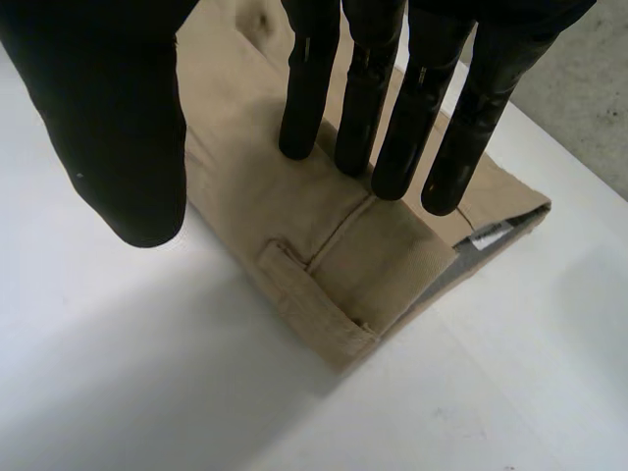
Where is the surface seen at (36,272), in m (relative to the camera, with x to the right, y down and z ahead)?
(-0.115, 0.017, 0.161)

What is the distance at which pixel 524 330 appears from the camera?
268 millimetres

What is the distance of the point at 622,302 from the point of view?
14.03 inches

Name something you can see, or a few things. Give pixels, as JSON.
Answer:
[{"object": "stiffer waistband", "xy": [334, 250]}]

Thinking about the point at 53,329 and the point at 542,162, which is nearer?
the point at 53,329

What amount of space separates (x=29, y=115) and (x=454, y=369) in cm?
27.5

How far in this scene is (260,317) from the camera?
0.188 meters

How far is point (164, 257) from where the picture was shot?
0.188m

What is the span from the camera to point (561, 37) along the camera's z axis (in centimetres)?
60.0

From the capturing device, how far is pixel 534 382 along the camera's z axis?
0.240 m

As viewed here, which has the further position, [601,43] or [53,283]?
[601,43]

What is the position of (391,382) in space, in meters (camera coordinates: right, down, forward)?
(0.041, 0.076, 0.196)

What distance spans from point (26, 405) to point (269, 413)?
8.8cm

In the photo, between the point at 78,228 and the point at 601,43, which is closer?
the point at 78,228

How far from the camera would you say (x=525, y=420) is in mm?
217

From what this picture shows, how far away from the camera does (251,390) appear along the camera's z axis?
6.49 inches

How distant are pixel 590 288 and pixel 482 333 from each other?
0.567 feet

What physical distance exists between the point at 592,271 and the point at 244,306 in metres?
0.356
